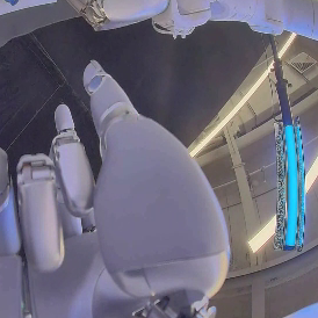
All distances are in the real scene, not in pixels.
The direct distance between pixel [50, 129] and pixel [229, 84] works out to 1203 mm.
Depth-wise, of pixel [61, 13] and pixel [2, 139], the nearer is pixel [61, 13].
The real-world distance between pixel [61, 13] and pixel [175, 97] is approximately 878 mm.
